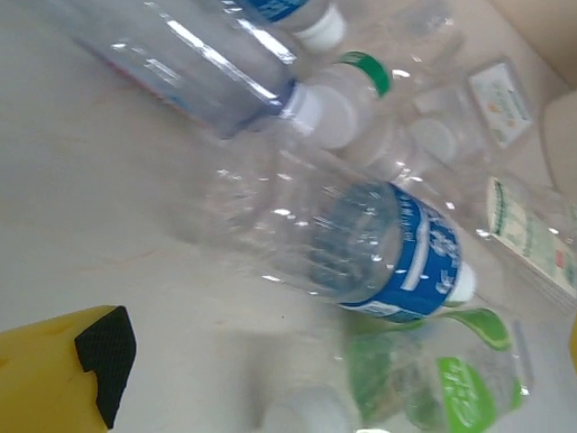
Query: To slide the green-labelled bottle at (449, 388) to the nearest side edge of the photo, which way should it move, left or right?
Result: Right
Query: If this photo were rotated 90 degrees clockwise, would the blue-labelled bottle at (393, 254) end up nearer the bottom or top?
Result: Bottom
